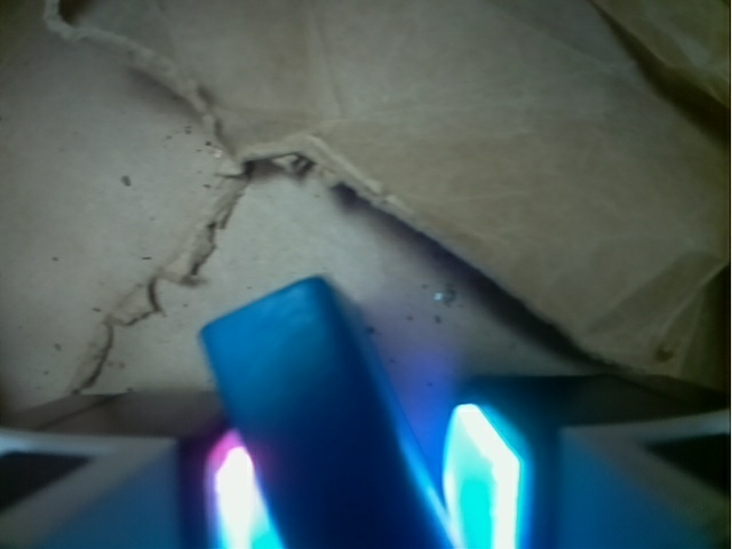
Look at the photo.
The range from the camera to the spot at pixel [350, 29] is 8 cm.
